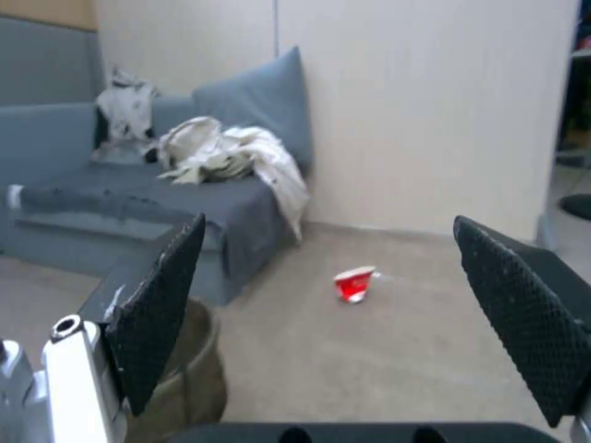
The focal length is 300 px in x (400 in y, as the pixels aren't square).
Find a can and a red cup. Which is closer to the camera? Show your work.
Can: at (196, 368), depth ≈ 48.6 cm
Red cup: at (354, 284), depth ≈ 106.9 cm
Comparison: 48.6 < 106.9
Closer to the camera: can
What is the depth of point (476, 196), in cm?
142.0
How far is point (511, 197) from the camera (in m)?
1.375
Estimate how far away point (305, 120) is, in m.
1.541
